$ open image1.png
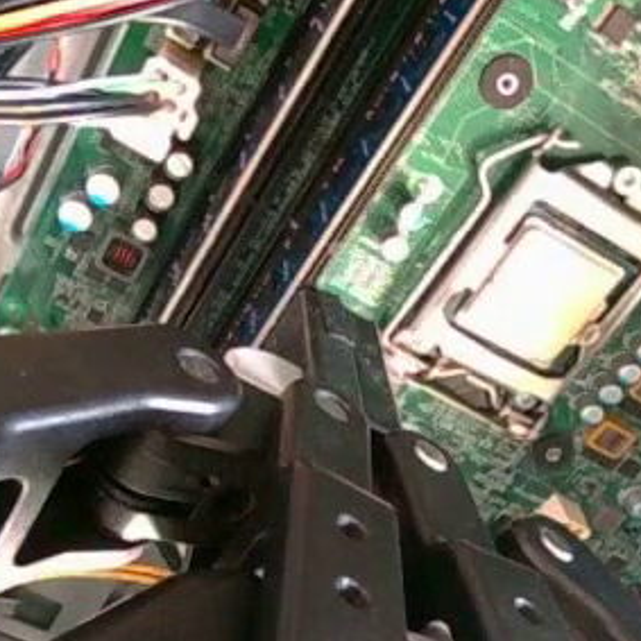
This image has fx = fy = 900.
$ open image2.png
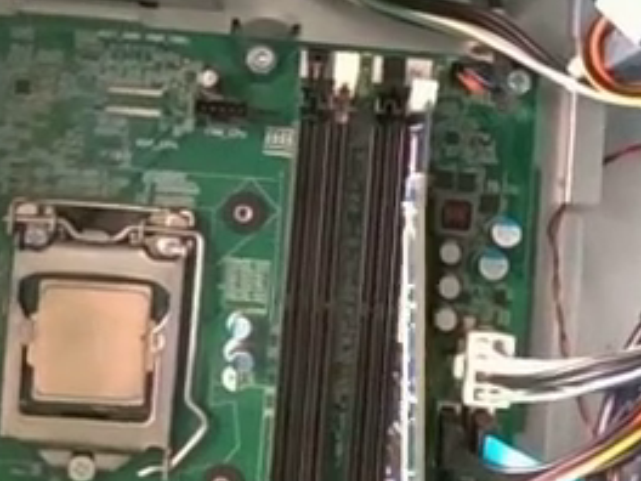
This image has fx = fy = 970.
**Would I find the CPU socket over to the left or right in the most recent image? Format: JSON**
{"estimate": "left"}

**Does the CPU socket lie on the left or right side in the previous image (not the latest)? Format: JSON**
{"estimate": "right"}

